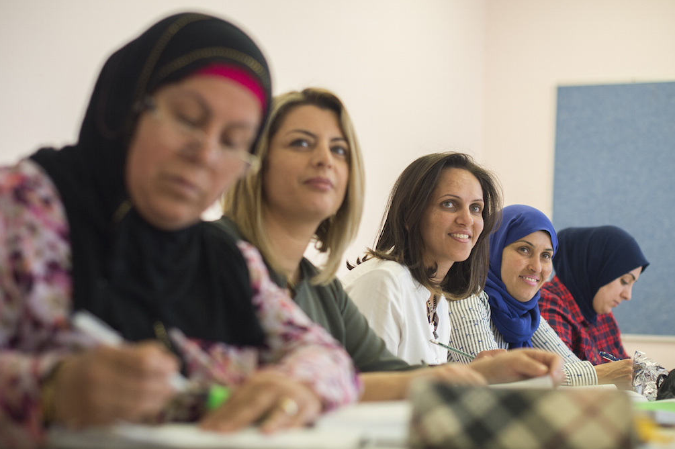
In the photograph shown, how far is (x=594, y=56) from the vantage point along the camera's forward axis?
5144mm

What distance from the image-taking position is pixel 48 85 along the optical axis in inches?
98.6

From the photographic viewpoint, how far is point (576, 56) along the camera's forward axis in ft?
17.0

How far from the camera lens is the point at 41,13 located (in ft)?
8.09

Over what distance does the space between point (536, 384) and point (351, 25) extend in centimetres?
288

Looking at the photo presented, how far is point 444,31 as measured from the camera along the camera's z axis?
490cm

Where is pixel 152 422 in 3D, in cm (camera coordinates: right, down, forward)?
(-20, 21, 88)

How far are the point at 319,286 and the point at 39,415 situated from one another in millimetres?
958

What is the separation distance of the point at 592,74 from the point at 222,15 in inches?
113

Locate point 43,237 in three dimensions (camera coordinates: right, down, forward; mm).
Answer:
(-327, 15, 926)

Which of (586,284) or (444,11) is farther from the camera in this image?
(444,11)

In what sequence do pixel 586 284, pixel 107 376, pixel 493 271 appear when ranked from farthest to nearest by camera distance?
pixel 586 284, pixel 493 271, pixel 107 376

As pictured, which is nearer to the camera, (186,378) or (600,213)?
(186,378)

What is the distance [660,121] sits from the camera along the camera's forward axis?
4.91m

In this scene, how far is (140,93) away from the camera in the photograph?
106 cm

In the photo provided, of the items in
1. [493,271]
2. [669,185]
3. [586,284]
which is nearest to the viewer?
[493,271]

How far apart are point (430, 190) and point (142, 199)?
1.59 meters

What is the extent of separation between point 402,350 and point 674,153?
3.33 m

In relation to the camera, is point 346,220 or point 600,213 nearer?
point 346,220

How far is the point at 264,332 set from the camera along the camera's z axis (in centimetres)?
115

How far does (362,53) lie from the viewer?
4032mm

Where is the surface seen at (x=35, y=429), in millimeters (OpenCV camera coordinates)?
(-285, 194, 789)

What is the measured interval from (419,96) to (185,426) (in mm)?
3868
